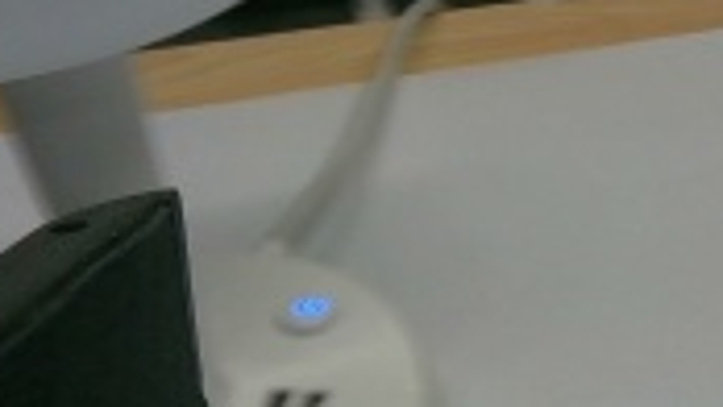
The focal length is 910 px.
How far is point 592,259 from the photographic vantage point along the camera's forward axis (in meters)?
0.300

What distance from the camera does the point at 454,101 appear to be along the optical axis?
0.388 m

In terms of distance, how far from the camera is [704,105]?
1.204ft

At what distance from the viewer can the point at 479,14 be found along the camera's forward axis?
48.6 centimetres

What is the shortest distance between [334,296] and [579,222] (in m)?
0.105

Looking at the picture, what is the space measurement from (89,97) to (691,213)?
220mm

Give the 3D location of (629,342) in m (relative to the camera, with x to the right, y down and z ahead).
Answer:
(0.082, 0.043, 0.269)

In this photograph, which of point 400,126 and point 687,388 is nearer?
point 687,388

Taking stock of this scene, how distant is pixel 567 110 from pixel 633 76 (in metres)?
0.042

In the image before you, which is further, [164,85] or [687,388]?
[164,85]

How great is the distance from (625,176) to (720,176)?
0.037 metres

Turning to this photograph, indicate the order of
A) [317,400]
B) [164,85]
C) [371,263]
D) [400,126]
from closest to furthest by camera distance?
[317,400]
[371,263]
[400,126]
[164,85]

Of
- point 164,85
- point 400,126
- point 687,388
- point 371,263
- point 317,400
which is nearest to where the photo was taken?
point 317,400

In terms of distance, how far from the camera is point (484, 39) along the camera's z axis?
1.513ft

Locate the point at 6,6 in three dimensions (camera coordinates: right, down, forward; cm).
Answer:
(-4.5, -2.6, 12.9)

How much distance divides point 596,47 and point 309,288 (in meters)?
0.220

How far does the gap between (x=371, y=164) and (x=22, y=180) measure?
0.130 metres

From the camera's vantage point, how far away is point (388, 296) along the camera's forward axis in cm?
29.7

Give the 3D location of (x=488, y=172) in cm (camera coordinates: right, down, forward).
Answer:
(4.9, -1.2, 34.6)

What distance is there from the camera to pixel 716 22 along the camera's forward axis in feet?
1.486

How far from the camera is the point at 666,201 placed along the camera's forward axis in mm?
320

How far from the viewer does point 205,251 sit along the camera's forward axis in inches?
12.85

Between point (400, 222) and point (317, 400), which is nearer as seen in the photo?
point (317, 400)
